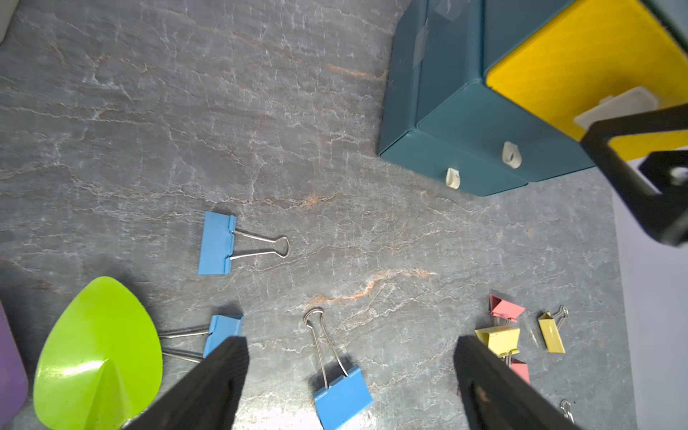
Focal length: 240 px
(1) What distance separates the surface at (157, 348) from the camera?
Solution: Roughly 19 centimetres.
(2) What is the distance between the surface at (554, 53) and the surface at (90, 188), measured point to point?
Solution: Roughly 35 centimetres.
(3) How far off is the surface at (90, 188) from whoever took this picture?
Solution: Roughly 20 centimetres.
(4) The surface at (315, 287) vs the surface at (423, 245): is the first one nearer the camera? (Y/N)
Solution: Y.
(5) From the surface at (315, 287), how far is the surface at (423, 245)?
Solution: Roughly 15 centimetres.
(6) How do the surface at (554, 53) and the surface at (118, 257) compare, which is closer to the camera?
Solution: The surface at (554, 53).
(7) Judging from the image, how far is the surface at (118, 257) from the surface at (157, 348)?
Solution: Roughly 8 centimetres.
